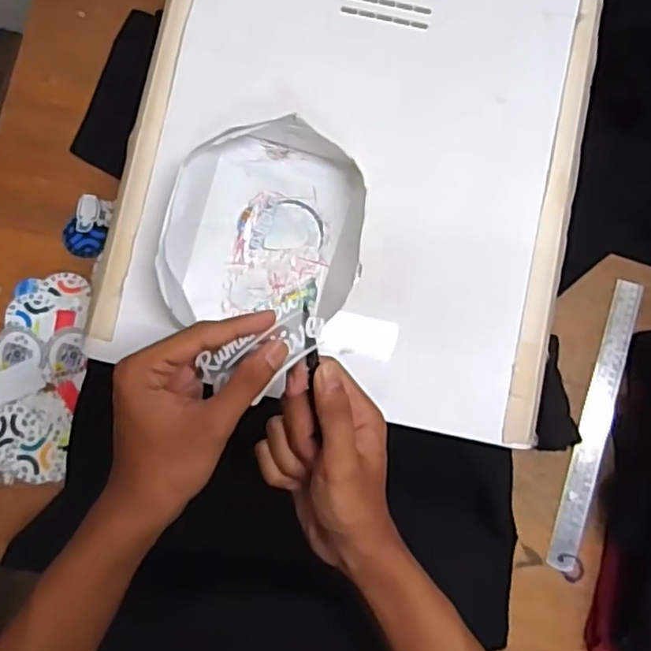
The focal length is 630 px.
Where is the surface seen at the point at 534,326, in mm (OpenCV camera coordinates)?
(183, -1, 562)

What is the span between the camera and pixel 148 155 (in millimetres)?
543

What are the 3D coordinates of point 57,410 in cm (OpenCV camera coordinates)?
(-29.2, 9.1, 68.0)

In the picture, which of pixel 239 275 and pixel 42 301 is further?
pixel 42 301

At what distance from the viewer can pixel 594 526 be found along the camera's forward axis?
0.721 m

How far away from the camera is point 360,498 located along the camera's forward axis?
39.5cm

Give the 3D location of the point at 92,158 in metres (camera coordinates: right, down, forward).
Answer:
(-0.269, -0.194, 0.698)

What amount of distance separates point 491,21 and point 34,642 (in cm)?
59.3

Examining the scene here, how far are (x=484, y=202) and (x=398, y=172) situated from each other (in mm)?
82

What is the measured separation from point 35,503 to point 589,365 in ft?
2.054

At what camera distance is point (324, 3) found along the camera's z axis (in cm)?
56.0

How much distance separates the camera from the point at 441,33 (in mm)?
564

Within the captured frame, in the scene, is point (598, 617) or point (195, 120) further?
point (598, 617)

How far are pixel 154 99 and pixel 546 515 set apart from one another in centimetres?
59.7

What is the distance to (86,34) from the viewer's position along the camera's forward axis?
707mm

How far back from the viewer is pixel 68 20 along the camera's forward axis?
0.709m

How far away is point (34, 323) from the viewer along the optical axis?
0.677m

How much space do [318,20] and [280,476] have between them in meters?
0.404

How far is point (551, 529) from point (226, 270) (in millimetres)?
462

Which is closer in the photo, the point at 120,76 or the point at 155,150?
the point at 155,150

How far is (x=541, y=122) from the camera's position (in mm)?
562
